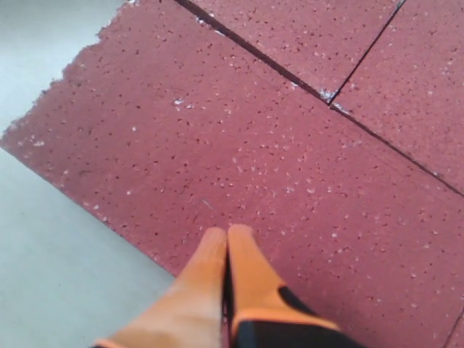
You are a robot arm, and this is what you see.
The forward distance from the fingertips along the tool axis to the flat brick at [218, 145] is 8 cm.
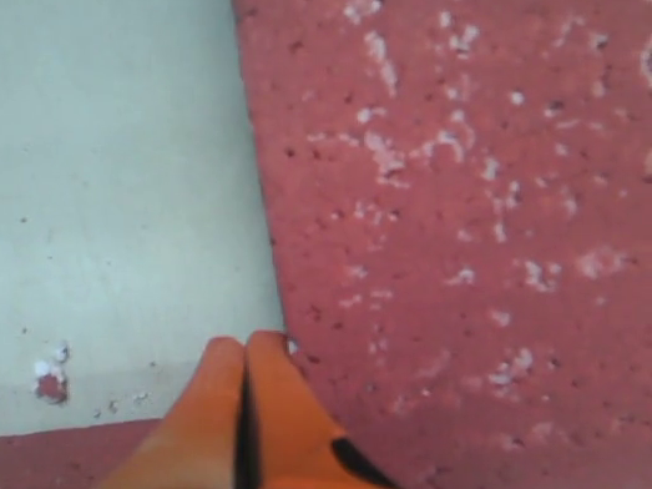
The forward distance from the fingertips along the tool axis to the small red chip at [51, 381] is 3 cm.
